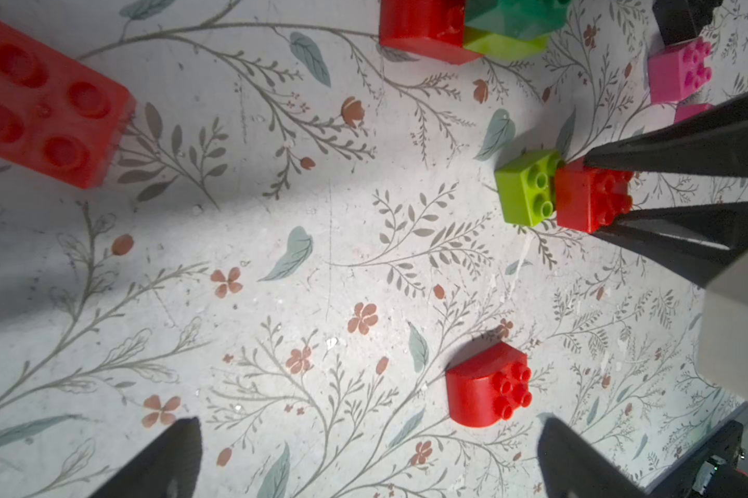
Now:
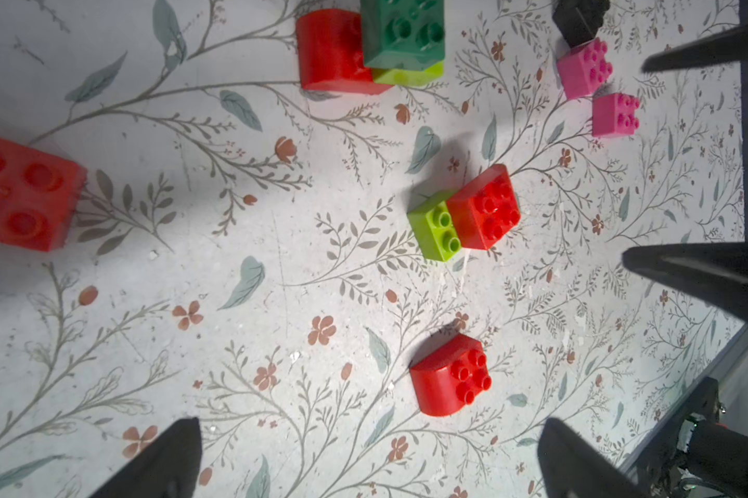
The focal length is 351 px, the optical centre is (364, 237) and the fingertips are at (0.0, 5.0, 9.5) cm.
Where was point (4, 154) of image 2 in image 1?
[48, 66]
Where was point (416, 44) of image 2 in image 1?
[538, 4]
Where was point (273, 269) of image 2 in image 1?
[322, 244]
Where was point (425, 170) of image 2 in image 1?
[494, 158]
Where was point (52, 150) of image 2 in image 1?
[102, 70]
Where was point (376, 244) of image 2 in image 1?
[432, 233]
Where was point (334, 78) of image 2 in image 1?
[419, 37]
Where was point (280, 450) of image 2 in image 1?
[304, 440]
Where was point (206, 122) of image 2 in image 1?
[271, 66]
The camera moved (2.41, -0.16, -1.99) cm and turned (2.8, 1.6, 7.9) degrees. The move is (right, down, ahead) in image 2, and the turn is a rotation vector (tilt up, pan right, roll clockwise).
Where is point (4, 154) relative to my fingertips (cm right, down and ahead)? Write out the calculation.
Match in image 1: (48, 66)
Lens distortion: small, but non-square pixels can throw off triangulation
Depth ≈ 11.6 cm
Right of the camera ≈ -12.0 cm
Down from the camera ≈ -2.6 cm
From the fingertips = (right, down, depth) - fingertips = (-12.0, -2.6, 11.6) - (0.0, 5.0, 9.5) = (-12.0, -7.6, 2.1) cm
Between the fingers? no
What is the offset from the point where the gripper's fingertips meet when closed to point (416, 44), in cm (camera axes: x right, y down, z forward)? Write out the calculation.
Match in image 1: (538, 4)
Lens distortion: small
Without the rotation = (538, 4) rotated by (-2.8, -1.6, -7.9) degrees = (490, 11)
Disparity in x = 490 - 416 = 74 px
Pixels from centre = 490 - 364 = 126 px
Depth = (focal length * move right - pixels from centre * move ahead) / disparity = (351 * 2.41 - 126 * (-1.99)) / 74 = (845.91 - (-250.74)) / 74 = 1096.65 / 74 = 14.8 cm
Right of the camera ≈ 2.2 cm
Down from the camera ≈ -7.6 cm
From the fingertips = (right, down, depth) - fingertips = (2.2, -7.6, 14.8) - (0.0, 5.0, 9.5) = (2.2, -12.6, 5.3) cm
Between the fingers? no
